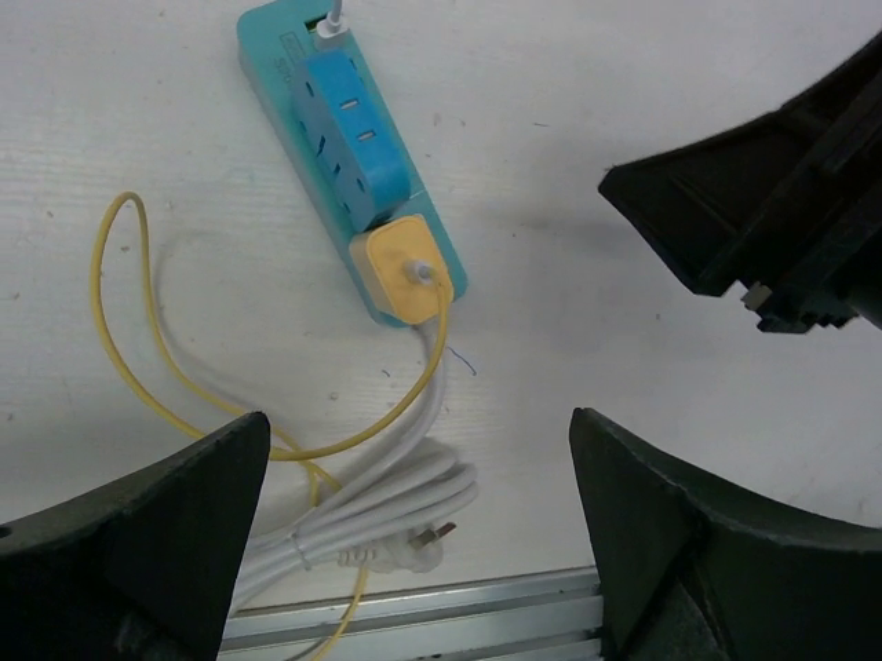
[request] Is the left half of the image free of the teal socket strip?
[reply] no
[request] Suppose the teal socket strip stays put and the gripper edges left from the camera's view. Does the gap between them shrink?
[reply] yes
